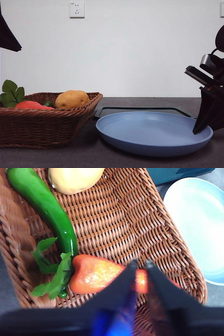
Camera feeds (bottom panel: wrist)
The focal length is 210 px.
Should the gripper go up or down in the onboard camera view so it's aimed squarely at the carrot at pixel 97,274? down
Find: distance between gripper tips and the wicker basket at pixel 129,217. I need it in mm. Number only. 190
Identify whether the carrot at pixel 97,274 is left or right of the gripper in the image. left
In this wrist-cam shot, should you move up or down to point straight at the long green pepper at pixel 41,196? up
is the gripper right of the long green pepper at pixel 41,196 Yes.
